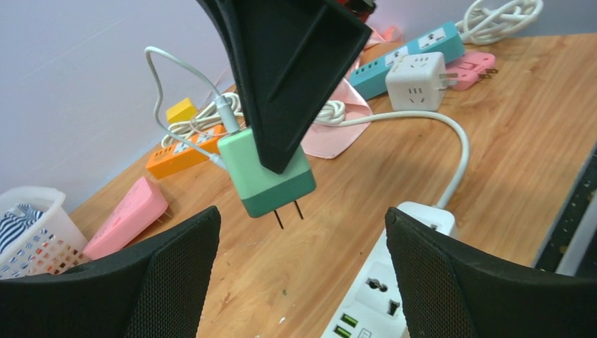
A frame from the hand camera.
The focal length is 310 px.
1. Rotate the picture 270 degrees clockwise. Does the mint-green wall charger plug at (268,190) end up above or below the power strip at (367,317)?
Below.
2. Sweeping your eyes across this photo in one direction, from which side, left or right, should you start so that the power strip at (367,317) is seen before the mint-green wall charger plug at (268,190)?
Right.
